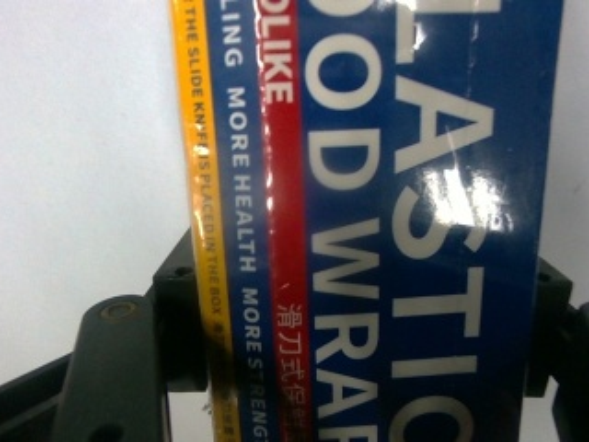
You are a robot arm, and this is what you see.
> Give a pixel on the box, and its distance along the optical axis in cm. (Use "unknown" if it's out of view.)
<409, 212>, 5.4 cm
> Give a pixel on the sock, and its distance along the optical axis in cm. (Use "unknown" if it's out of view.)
unknown
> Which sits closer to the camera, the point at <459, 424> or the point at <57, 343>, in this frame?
The point at <459, 424>.
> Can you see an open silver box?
Nope.
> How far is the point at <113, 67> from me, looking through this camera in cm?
10.4 cm.
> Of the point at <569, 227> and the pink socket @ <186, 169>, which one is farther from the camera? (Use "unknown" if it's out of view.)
unknown
